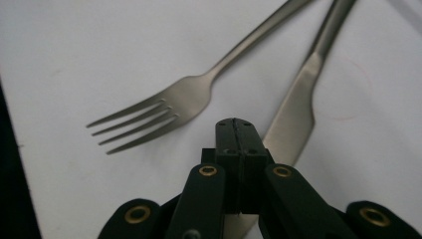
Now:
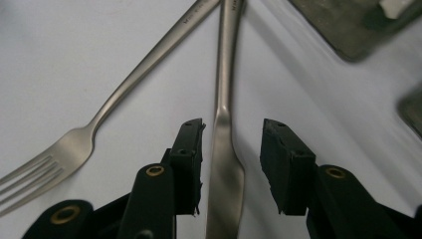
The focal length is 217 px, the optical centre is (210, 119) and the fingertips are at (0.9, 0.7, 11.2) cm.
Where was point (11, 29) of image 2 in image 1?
out of view
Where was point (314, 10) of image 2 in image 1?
out of view
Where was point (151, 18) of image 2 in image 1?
out of view
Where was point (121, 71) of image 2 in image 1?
[242, 27]
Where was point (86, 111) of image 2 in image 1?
[201, 60]
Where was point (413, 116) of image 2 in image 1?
out of view
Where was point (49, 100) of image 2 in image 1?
[159, 45]
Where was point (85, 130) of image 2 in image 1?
[201, 79]
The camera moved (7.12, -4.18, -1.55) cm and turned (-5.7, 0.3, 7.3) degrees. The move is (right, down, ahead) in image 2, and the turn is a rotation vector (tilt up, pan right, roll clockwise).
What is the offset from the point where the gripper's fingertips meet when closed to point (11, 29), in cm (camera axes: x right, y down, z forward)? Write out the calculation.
Same point in image 1: out of view, so can't triangulate
Depth ~ 15.9 cm
Right of the camera = (x - centre x) * depth / focal length = (11 - 210) * 15.9 / 217 = -14.6 cm
Down from the camera = (y - centre y) * depth / focal length = (29 - 119) * 15.9 / 217 = -6.6 cm
Offset = (right, down, depth) - fingertips = (-14.6, -6.6, 15.9) - (0.9, 0.7, 11.2) = (-15.5, -7.3, 4.7) cm
If I closed now, would that point be between the fingertips? no
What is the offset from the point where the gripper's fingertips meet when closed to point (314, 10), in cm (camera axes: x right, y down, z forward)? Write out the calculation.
Same point in image 1: out of view, so can't triangulate
Depth ~ 13.6 cm
Right of the camera = (x - centre x) * depth / focal length = (314 - 210) * 13.6 / 217 = 6.5 cm
Down from the camera = (y - centre y) * depth / focal length = (10 - 119) * 13.6 / 217 = -6.8 cm
Offset = (right, down, depth) - fingertips = (6.5, -6.8, 13.6) - (0.9, 0.7, 11.2) = (5.6, -7.5, 2.4) cm
If I closed now, would that point be between the fingertips? no
